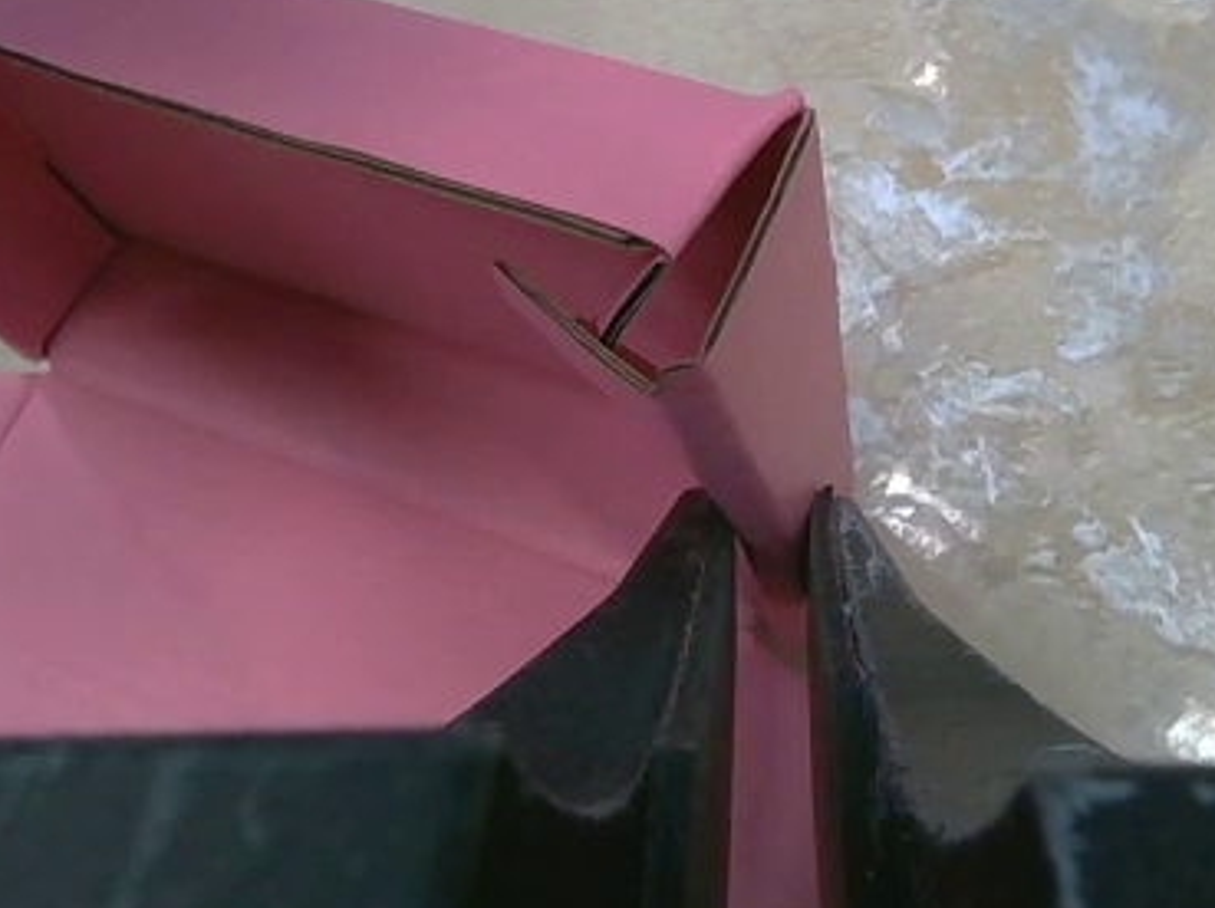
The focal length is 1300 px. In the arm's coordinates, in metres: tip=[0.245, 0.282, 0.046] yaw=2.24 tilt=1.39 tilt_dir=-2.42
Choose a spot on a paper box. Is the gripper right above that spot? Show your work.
Paper box: pixel (396, 297)
Going straight down, the gripper lands at: (771, 521)
Error right in the image ≈ -0.052 m
Error up in the image ≈ 0.035 m
Image right, in the arm's axes = (cos(yaw), sin(yaw)) = (cos(2.24), sin(2.24)) = (-0.620, 0.784)
Image up, in the arm's axes = (-sin(yaw), cos(yaw)) = (-0.784, -0.620)
Move = error right × image right + error up × image up = -0.052 × (-0.620, 0.784) + 0.035 × (-0.784, -0.620) = (0.005, -0.062) m
Target = tip + move = (0.245, 0.282) + (0.005, -0.062) = (0.250, 0.220) m
Distance to move = √(0.005² + (-0.062)²) = 0.062 m
Lined up (within 0.02 m)? 0.062 ≥ 0.02, so no
